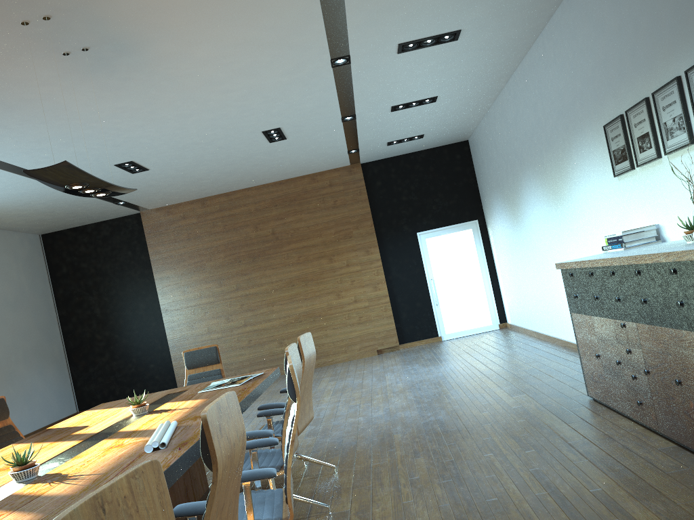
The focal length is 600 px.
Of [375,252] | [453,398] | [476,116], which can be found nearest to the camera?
[453,398]

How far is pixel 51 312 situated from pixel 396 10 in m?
9.49

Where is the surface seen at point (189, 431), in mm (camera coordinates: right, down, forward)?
(-894, 817, 3406)

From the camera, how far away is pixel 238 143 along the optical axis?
27.8ft

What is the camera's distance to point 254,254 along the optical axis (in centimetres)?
1170

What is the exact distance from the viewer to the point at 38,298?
37.6 ft

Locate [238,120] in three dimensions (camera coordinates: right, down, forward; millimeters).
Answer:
(-1349, -2071, 7444)

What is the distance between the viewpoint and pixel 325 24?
528 cm

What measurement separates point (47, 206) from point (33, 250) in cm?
230

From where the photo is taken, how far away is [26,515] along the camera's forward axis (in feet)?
7.74

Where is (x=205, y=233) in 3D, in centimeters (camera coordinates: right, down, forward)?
(-276, -105, 1174)

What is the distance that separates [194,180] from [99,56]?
5.18 meters

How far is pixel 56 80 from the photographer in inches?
207

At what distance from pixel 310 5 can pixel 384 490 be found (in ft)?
12.5

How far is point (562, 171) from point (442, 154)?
16.3ft

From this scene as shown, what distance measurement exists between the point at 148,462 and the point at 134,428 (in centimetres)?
277

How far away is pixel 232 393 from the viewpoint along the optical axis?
2261 mm

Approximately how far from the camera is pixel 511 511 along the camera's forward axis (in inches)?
132

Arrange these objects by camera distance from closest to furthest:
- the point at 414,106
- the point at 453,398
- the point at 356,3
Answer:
the point at 356,3, the point at 453,398, the point at 414,106

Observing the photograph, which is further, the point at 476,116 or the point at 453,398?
the point at 476,116

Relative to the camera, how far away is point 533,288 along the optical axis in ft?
30.2

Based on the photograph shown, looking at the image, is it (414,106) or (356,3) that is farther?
(414,106)
